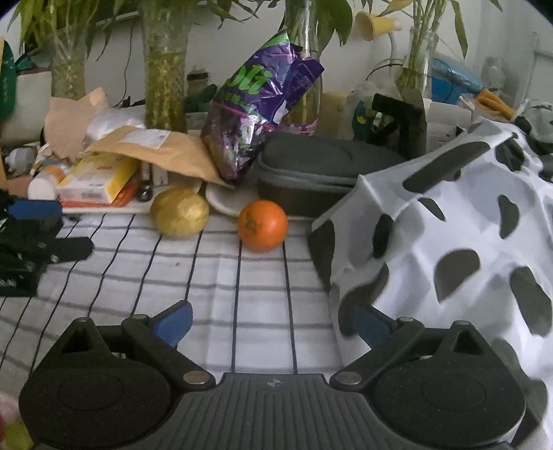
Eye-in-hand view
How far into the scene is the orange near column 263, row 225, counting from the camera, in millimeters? 241 mm
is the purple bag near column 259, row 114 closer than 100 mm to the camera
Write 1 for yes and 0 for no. 0
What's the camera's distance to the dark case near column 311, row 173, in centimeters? 25.6 cm
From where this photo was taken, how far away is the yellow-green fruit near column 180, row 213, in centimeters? 24.7 cm
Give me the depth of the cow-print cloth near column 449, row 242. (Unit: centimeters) 17.2 cm
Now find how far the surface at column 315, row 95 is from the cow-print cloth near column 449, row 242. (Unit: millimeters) 313 mm
